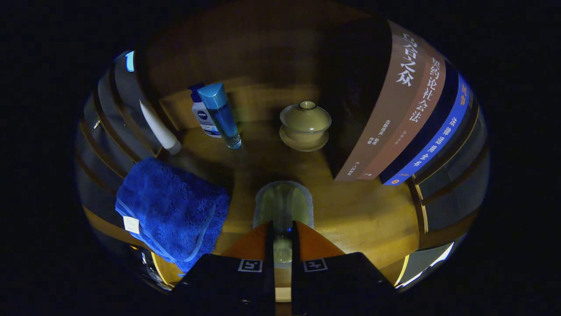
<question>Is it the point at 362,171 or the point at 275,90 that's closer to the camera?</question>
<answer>The point at 362,171</answer>
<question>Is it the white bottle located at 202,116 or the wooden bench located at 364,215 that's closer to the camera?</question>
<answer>The wooden bench</answer>
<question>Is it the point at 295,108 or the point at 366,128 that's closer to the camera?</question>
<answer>The point at 366,128</answer>
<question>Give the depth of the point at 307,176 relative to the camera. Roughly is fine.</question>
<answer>221 mm</answer>
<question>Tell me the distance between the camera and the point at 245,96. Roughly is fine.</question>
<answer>233 mm</answer>
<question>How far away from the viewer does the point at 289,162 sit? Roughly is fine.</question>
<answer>237 mm</answer>
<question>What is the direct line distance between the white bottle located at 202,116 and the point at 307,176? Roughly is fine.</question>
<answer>220 mm</answer>
